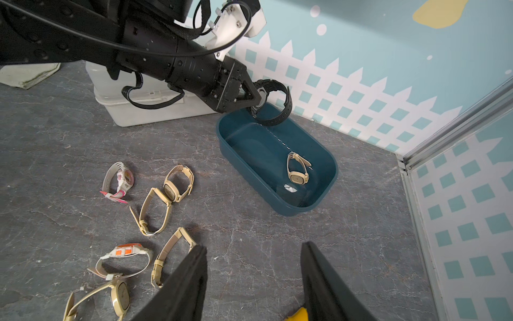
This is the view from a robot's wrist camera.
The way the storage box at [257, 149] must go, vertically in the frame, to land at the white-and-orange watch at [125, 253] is down.
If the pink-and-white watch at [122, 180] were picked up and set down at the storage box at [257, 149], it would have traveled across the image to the right.
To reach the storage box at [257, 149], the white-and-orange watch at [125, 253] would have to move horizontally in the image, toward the right.
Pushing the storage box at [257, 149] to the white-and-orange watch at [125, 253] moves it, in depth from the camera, closer
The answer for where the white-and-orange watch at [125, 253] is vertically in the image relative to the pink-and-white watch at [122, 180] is down.
